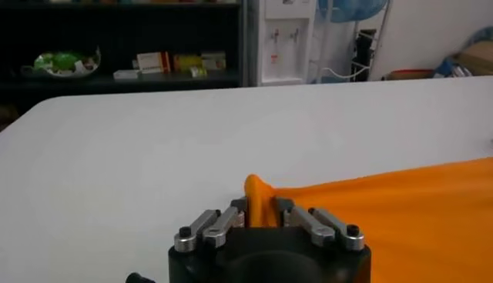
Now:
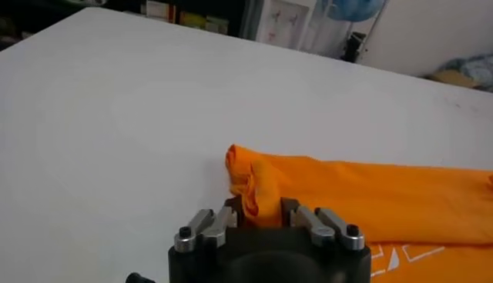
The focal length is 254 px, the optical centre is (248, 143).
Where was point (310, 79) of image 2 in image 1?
[371, 141]
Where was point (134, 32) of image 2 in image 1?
[97, 133]
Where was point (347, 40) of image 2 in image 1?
[356, 40]
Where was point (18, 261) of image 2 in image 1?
out of view
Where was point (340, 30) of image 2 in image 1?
[346, 32]
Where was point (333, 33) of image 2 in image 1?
[339, 37]
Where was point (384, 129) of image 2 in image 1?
out of view
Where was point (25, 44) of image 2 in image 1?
out of view
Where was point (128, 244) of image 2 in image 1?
out of view
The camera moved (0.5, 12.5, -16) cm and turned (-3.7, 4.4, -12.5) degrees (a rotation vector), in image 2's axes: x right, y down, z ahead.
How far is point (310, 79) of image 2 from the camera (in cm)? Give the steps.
Match in image 1: (371, 141)
Lens distortion: small
Corrected for the turn = (371, 141) rotated by (3.7, -4.4, 12.5) degrees = (347, 149)
Shift in y = 149 - 79 = 70 px
Pixels from centre = 149 - 143 = 6 px
Depth = (focal length * move down - pixels from centre * move ahead) / shift = (254 * 12.5 - 6 * (-16)) / 70 = (3175 - (-96)) / 70 = 3271 / 70 = 46.7 cm
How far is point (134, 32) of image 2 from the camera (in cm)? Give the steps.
Match in image 1: (97, 133)
Lens distortion: small
Corrected for the turn = (97, 133) rotated by (3.7, -4.4, 12.5) degrees = (76, 79)
Shift in x = 76 - 134 = -58 px
Pixels from centre = 76 - 248 = -172 px
Depth = (focal length * move right - pixels from centre * move ahead) / shift = (254 * 0.5 - (-172) * (-16)) / (-58) = (127 - 2752) / (-58) = -2625 / (-58) = 45.3 cm
